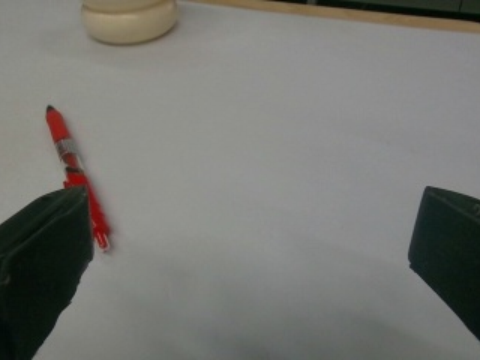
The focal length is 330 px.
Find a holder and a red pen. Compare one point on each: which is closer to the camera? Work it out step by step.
Holder: at (129, 17), depth ≈ 31.3 cm
Red pen: at (75, 170), depth ≈ 19.4 cm
Depths: 19.4 < 31.3
Closer to the camera: red pen
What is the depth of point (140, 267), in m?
0.157
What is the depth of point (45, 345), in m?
0.134
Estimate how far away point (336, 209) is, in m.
0.178
